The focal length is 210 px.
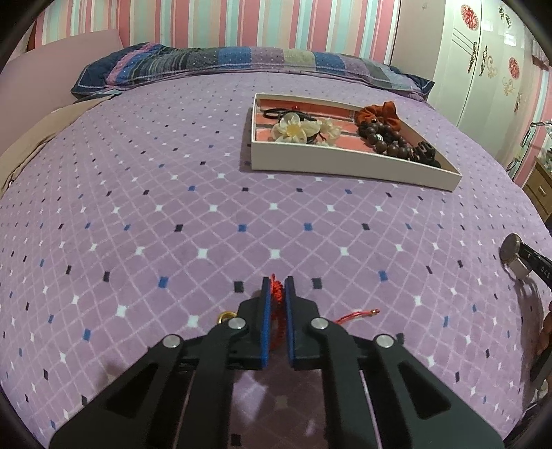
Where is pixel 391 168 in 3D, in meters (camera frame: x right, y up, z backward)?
(0.141, 0.072, -0.226)

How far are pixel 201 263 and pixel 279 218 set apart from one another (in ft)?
0.24

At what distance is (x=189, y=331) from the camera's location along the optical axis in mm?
109

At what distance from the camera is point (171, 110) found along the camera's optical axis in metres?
0.39

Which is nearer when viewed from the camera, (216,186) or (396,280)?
(396,280)

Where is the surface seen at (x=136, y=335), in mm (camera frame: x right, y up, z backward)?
(-88, -68, -99)

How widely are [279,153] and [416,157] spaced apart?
22.5 cm

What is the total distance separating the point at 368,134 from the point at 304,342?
1.139 ft

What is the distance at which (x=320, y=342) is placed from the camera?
0.07 metres

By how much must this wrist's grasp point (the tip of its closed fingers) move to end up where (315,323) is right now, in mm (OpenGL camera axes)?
(15, -2, 56)

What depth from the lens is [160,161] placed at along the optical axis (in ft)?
0.77

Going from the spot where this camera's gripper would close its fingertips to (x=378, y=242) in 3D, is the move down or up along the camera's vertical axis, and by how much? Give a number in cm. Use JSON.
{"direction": "up", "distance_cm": 2.1}

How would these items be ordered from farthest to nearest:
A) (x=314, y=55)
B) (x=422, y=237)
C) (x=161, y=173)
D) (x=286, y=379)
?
(x=314, y=55)
(x=161, y=173)
(x=422, y=237)
(x=286, y=379)

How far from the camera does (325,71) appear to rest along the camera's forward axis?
2.782 feet

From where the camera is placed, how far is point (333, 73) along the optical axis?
856 millimetres

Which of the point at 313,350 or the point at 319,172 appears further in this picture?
the point at 319,172

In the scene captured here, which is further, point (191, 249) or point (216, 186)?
point (216, 186)

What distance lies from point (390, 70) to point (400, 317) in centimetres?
171.6

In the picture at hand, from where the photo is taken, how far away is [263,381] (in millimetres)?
93

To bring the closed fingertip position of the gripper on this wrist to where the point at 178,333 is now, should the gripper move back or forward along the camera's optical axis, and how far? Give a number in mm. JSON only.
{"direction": "back", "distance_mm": 24}

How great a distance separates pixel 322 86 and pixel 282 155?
631mm

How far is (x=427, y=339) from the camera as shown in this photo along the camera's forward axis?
10.7cm

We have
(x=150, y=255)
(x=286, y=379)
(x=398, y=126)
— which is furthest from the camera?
(x=398, y=126)

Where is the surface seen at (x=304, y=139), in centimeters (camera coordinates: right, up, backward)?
(3.3, 10.5, -23.9)

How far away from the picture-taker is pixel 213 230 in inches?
6.41

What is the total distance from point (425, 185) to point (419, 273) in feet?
0.55

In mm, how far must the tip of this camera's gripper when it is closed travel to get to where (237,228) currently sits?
57
